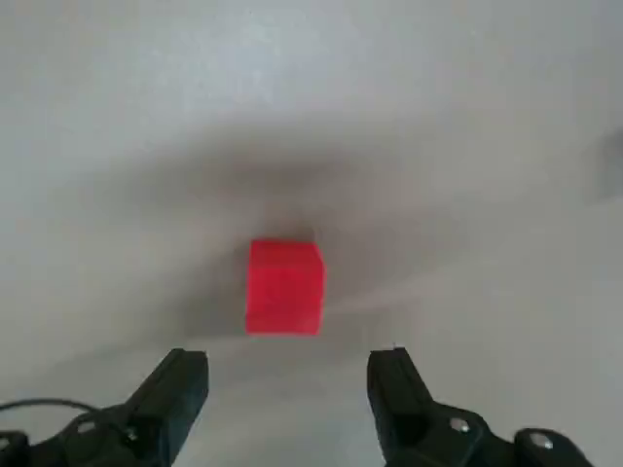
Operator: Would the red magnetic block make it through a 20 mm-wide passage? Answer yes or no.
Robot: no
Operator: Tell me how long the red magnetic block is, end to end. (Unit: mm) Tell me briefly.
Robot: The estimated length of the red magnetic block is 47 mm.
